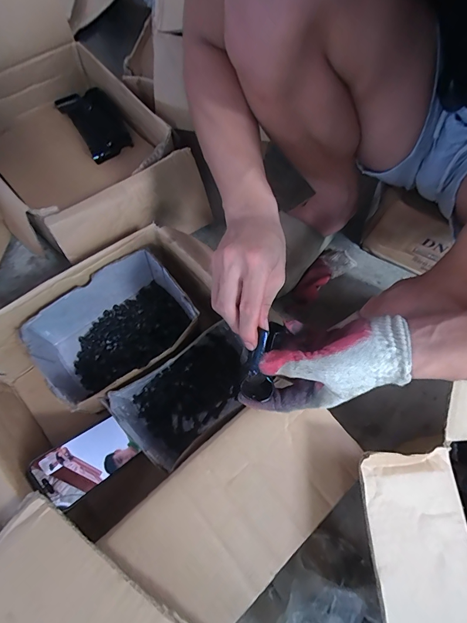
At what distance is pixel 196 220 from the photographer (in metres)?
0.608

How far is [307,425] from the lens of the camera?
1.241 ft

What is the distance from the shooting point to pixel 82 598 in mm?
291

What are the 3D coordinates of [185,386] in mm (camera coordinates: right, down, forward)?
(-75, 117, 517)

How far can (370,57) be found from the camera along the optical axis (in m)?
0.289

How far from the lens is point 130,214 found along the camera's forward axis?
0.534 meters

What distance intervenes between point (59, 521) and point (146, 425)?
185 millimetres

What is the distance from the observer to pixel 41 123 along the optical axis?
0.696 meters

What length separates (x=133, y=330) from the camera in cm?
53.4

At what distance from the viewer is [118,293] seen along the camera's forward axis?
536 mm

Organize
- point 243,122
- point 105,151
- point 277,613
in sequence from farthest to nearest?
point 105,151 > point 277,613 > point 243,122

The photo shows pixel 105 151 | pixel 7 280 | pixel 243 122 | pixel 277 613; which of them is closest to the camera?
pixel 243 122

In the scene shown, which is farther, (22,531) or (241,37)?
(22,531)

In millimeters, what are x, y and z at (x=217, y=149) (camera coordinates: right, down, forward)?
(-18, -183, 374)

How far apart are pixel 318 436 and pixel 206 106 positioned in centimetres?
39.7

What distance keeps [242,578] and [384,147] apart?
50.6 centimetres

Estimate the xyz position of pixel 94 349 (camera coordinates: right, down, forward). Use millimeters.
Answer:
(-219, 61, 522)

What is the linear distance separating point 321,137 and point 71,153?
57.0 centimetres

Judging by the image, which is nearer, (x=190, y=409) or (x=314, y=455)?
(x=314, y=455)

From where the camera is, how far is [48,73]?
0.663 m

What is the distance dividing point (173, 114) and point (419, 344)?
1.842 feet

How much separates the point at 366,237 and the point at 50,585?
0.644 metres
